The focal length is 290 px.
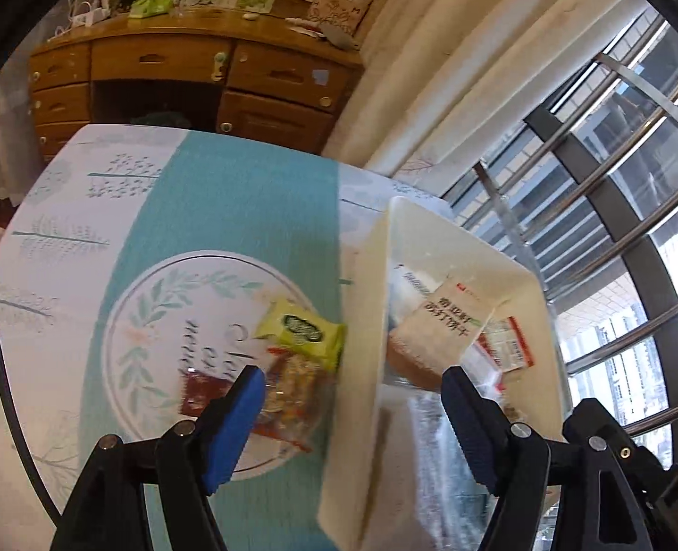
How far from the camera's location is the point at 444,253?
12.77 inches

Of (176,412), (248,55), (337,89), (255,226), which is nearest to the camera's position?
(176,412)

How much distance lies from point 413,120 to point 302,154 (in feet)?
0.55

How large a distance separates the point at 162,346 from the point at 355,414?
0.536 feet

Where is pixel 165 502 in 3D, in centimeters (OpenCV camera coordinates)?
(-4.0, 4.9, 4.1)

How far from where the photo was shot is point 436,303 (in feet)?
0.80

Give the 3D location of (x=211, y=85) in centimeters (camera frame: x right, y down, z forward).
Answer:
(-36.0, -53.9, 63.6)

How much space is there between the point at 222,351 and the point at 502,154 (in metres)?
0.64

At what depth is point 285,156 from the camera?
38.6cm

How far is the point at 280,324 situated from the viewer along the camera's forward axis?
0.786ft

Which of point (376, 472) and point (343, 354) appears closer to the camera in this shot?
point (376, 472)

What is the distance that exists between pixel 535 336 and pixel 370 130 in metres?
0.37

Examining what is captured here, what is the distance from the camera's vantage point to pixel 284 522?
0.16m

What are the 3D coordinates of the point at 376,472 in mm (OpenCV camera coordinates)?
(20, 109, 135)

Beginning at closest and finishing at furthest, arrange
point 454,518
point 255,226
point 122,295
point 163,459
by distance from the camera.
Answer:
point 163,459 < point 454,518 < point 122,295 < point 255,226

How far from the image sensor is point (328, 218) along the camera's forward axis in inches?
13.88

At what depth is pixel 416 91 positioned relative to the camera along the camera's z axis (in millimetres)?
325

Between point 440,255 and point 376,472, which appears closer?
point 376,472

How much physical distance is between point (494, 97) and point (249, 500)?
48.8cm

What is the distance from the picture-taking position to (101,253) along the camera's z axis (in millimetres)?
217

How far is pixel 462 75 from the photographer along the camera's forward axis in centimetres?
27.5

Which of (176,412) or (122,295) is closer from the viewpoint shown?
(176,412)

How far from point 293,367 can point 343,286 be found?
118mm
